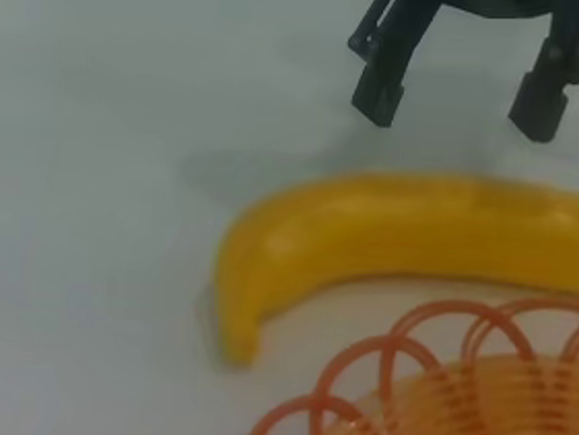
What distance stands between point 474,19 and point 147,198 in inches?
12.28

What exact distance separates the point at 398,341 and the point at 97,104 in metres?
0.316

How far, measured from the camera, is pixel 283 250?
449mm

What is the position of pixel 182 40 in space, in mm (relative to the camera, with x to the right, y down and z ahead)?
(-62, -104, 728)

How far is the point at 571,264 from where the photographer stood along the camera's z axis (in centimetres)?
46.7

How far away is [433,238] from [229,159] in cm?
13.6

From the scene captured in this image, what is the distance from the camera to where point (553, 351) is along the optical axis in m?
0.442

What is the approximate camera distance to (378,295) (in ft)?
1.546

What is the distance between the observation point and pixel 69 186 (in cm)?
54.5

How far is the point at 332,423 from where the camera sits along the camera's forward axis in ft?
1.102

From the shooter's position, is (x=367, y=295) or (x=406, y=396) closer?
(x=406, y=396)

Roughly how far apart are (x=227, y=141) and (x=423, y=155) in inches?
3.56

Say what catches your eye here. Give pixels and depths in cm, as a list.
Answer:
- banana (462, 244): 47.1 cm

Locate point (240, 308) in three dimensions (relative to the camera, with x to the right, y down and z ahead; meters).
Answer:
(-0.017, 0.031, 0.426)

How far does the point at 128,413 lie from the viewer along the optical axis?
399 mm

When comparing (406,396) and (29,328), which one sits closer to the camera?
(406,396)

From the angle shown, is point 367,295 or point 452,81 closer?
point 367,295

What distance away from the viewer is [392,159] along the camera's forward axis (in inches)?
22.89
